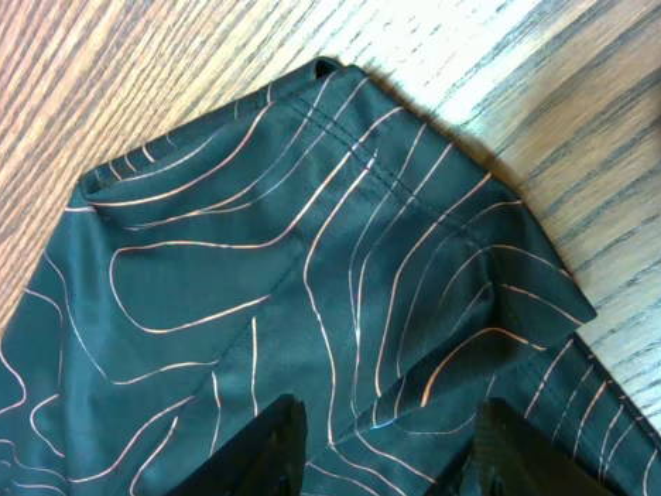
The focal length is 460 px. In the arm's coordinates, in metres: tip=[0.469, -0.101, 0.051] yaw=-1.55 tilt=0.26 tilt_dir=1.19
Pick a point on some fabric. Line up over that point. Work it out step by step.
Fabric: pixel (294, 255)
Spot straight below the gripper: (427, 314)
Offset right in the picture ≈ -0.046 m
Offset up in the picture ≈ 0.014 m
Picture right, in the arm's axes = (cos(yaw), sin(yaw)) = (cos(-1.55), sin(-1.55)) = (0.021, -1.000)
Picture up, in the arm's axes = (-sin(yaw), cos(yaw)) = (1.000, 0.021)
Move = offset right × picture right + offset up × picture up = -0.046 × (0.021, -1.000) + 0.014 × (1.000, 0.021) = (0.013, 0.046) m
Target = tip + move = (0.469, -0.101) + (0.013, 0.046) = (0.482, -0.055) m
Length of the move = √(0.013² + 0.046²) = 0.048 m
Lined up before moving (within 0.02 m)? 0.048 ≥ 0.02, so no
